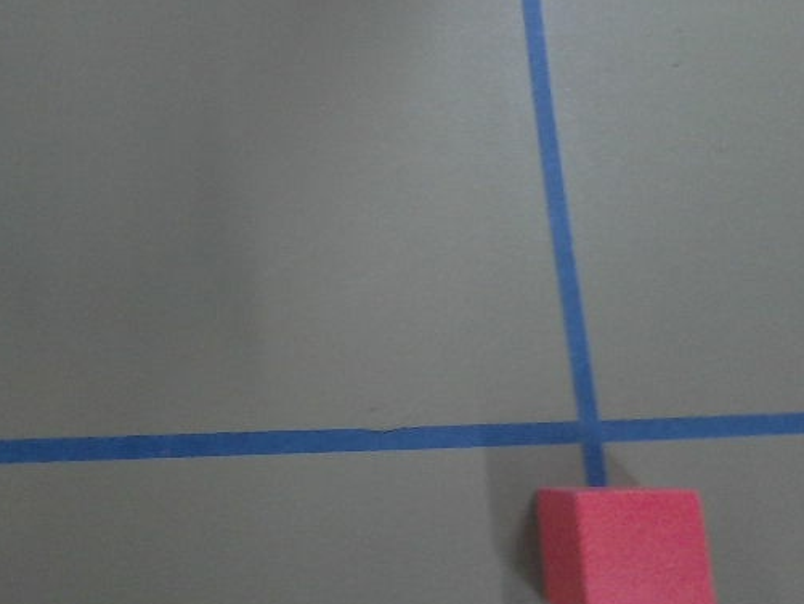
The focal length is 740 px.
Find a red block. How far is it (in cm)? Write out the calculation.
Pixel: (625, 553)
Opposite edges: (543, 559), (708, 559)
Apparent size = 708 − 543 = 165 px
Physical size ≈ 6.6 cm
Depth = focal length × physical size / apparent size = 740 × 6.6 / 165 = 29.6 cm
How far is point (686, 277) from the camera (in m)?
0.361
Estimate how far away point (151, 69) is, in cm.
36.5
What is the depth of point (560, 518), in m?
0.301
